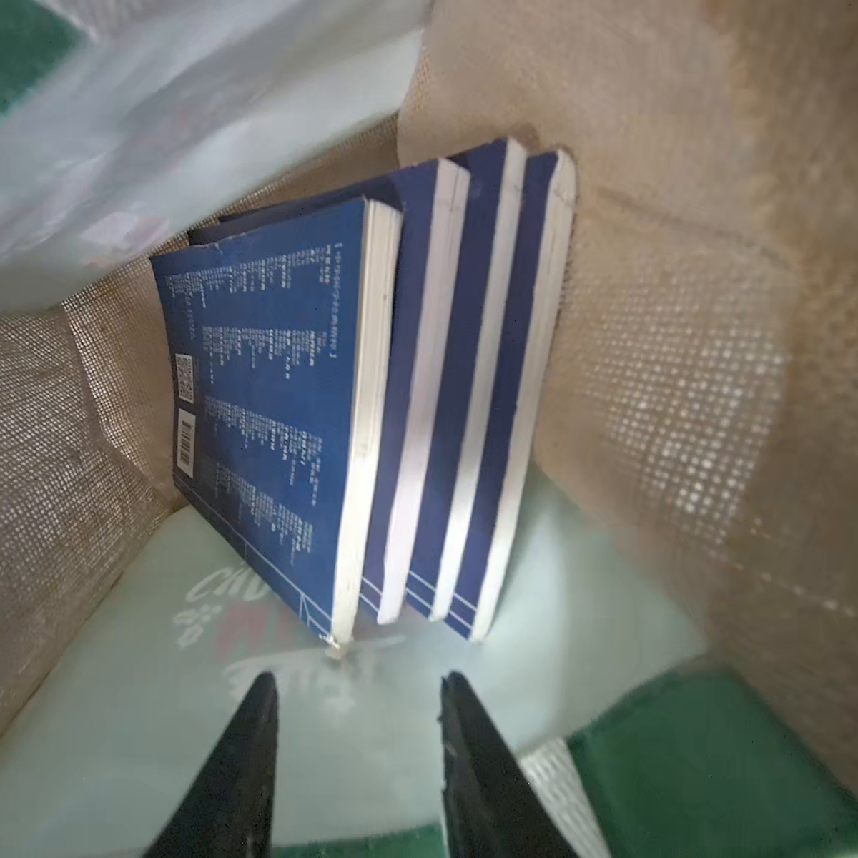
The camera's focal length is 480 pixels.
1. how much do we shift the wrist sideways to center the fingers on the navy book at (274, 299)
Use cm.
3.2 to the left
2. Work out how far the navy book at (274, 299) is from the camera's viewpoint. Use cm. Just the number.
17.3
3. which way in the cam pic up or down so the jaws face the navy book at (274, 299)
up
